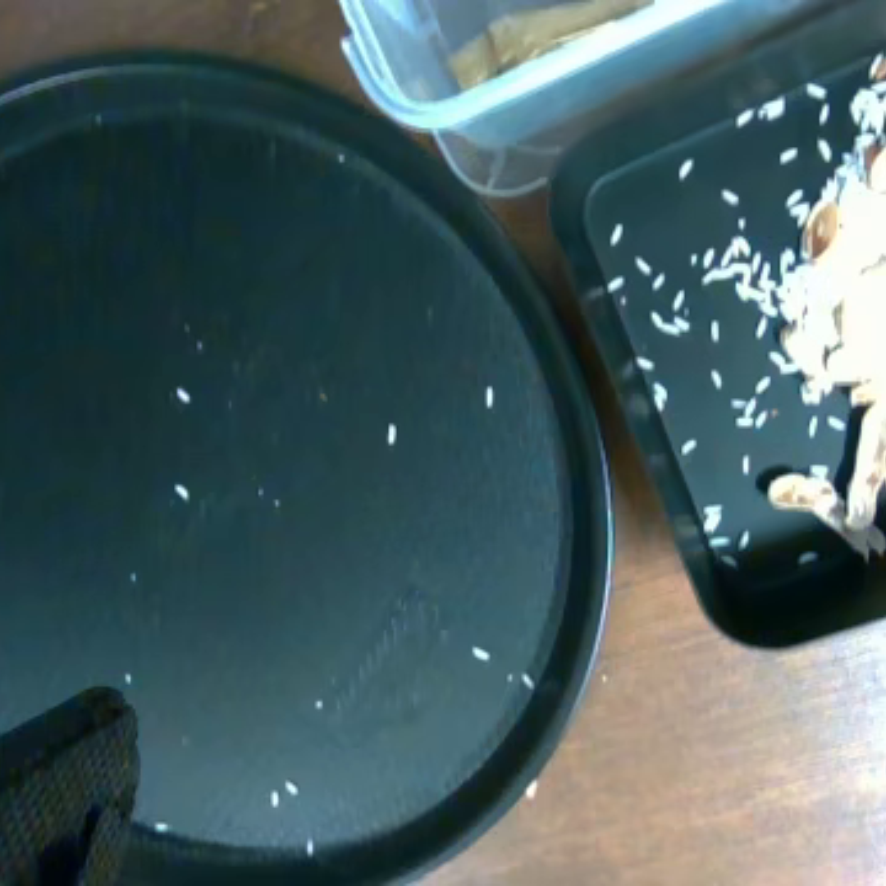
Counting only the direction the gripper points, the black rectangular tray at (788, 589) is ahead of the jaw tips by 18.2 centimeters.
The arm's lateral step to align the jaws with the black rectangular tray at (788, 589) is 10.5 centimeters right.
